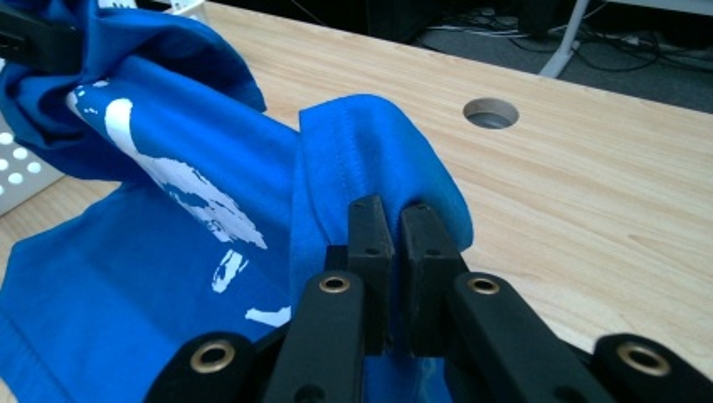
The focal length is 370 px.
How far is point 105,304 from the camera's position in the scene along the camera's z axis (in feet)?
0.769

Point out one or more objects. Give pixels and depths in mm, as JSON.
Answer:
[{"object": "T-shirt", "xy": [370, 141], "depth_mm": 108}]

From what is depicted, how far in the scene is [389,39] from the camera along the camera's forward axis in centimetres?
152.9

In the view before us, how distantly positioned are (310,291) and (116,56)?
180mm

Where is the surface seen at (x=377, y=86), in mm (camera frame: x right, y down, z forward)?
(23, -121, 384)

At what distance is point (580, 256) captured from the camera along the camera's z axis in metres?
0.232

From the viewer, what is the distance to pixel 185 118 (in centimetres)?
16.1

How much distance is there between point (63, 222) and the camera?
0.950 ft

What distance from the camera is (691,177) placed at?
0.880ft

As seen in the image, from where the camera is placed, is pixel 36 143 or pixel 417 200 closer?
pixel 417 200

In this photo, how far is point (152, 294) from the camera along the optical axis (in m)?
0.237

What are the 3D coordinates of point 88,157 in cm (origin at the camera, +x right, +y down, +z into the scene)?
(-16.5, -2.7, 22.4)

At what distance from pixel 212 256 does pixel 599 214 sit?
268 mm

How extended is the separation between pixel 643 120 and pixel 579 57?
154.1 centimetres

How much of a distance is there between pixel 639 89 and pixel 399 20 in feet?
3.178

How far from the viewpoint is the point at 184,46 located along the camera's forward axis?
193 millimetres

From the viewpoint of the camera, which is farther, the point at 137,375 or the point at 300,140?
the point at 137,375

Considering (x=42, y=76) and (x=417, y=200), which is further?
(x=42, y=76)
